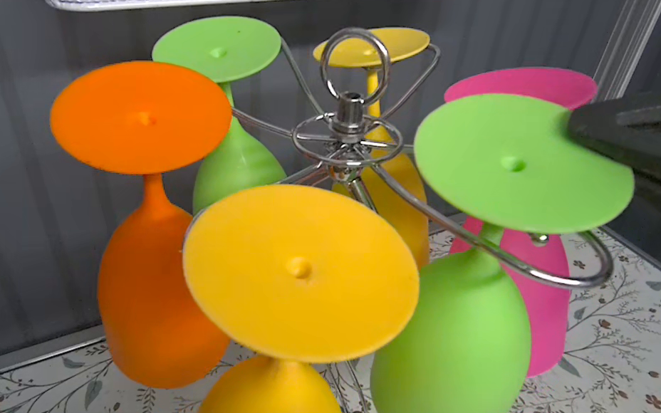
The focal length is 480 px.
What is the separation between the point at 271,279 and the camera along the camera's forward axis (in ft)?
0.474

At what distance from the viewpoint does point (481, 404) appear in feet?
0.751

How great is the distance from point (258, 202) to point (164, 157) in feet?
0.167

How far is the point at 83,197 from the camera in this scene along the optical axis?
47.6 cm

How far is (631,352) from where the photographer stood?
59.0 cm

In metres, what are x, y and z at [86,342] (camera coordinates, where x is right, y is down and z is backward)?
(-0.278, 0.145, -0.515)

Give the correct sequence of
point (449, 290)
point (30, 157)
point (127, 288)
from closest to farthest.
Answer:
1. point (449, 290)
2. point (127, 288)
3. point (30, 157)

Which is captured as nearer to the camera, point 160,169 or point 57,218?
point 160,169

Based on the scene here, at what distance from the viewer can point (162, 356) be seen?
260 mm

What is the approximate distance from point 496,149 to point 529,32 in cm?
57.4

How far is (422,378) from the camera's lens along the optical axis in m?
0.229

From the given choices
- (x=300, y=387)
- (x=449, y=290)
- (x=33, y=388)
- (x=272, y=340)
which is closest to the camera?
(x=272, y=340)

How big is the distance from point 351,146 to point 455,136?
0.062m

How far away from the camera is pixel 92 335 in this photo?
0.522m

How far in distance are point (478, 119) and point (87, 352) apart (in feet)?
1.591

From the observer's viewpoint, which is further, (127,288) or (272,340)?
(127,288)

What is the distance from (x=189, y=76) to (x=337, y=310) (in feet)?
0.466

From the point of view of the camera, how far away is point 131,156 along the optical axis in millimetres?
188

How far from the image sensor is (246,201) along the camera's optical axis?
16.8 cm

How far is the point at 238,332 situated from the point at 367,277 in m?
0.046

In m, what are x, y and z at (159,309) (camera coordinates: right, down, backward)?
(-0.092, 0.052, -0.247)

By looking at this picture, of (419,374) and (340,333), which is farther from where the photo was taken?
(419,374)

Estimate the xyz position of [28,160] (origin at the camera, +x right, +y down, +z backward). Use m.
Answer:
(-0.283, -0.039, -0.432)
